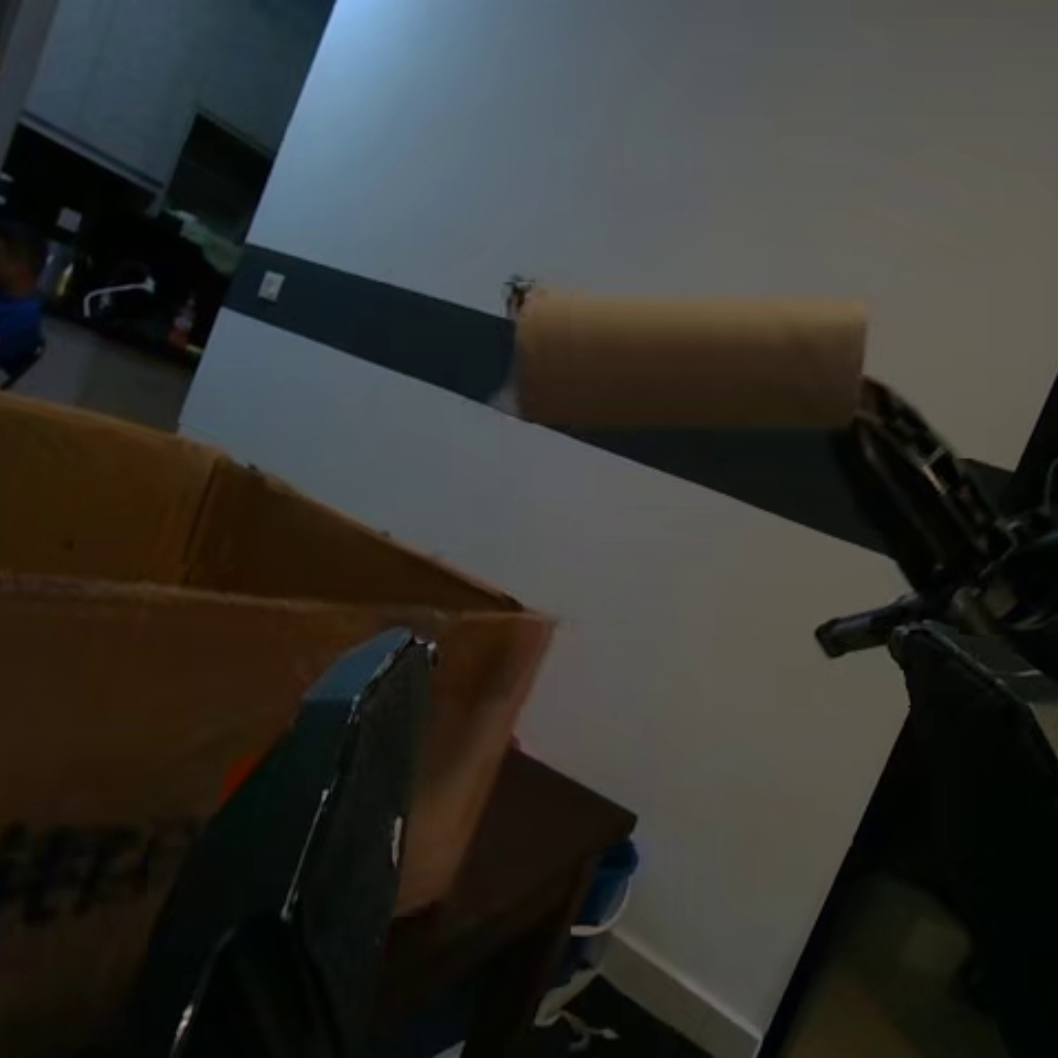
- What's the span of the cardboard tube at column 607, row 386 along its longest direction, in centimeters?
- It measures roughly 9.6 cm.
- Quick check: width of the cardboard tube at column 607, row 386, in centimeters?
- Maybe 3.5 cm.
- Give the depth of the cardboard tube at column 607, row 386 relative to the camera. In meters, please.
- It's roughly 0.259 m from the lens.
